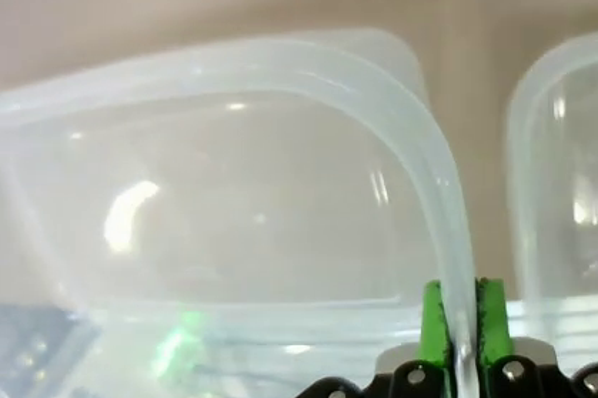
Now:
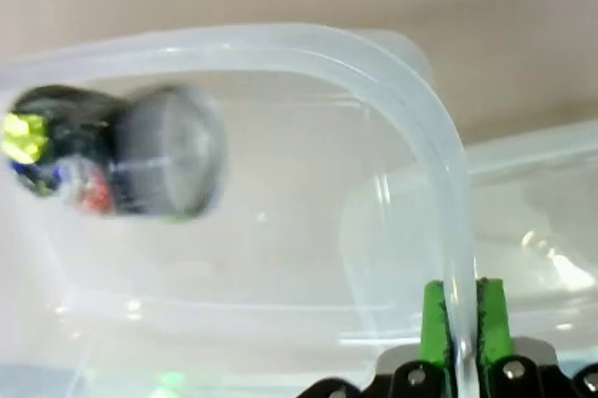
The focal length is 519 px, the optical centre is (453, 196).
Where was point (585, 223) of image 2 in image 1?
out of view
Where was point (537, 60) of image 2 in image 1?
out of view
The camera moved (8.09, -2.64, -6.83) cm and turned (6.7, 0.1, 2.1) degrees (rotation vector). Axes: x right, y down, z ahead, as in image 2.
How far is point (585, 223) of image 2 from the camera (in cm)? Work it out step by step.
Same point in image 1: out of view, so can't triangulate
Estimated depth ≈ 36.1 cm
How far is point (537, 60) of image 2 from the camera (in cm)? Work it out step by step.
Same point in image 1: out of view, so can't triangulate
Estimated depth ≈ 32.1 cm
